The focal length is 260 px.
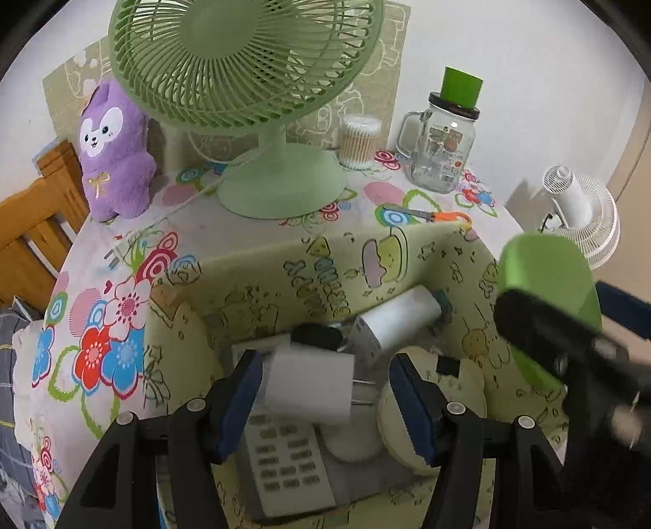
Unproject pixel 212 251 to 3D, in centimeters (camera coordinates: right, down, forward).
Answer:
(-11.9, -1.5, 25.5)

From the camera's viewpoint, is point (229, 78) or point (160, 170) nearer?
point (229, 78)

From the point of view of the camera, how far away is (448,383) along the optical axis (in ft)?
0.434

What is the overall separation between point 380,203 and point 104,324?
354 millimetres

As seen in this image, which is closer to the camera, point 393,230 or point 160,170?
point 393,230

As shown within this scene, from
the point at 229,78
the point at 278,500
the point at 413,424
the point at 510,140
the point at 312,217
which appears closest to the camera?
the point at 413,424

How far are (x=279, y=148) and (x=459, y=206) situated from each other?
262 mm

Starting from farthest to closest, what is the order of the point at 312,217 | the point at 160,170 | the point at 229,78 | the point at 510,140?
the point at 510,140 → the point at 160,170 → the point at 312,217 → the point at 229,78

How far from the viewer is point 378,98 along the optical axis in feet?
1.180

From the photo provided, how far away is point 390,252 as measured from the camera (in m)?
0.149

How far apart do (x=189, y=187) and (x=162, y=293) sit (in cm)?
28.4

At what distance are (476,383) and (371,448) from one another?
7.9 cm

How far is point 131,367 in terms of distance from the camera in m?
0.167

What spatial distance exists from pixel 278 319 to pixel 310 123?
343 mm

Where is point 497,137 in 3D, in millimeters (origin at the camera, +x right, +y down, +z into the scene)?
(387, -301, 440)

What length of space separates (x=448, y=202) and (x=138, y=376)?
1.400ft

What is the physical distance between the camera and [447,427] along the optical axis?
59 mm

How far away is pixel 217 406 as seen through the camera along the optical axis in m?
0.069

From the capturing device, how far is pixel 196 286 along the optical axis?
0.123 metres

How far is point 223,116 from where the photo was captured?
0.563 feet

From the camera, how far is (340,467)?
0.423 ft

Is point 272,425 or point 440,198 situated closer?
point 272,425

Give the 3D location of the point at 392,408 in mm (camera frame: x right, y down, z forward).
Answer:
(37, 77, 121)
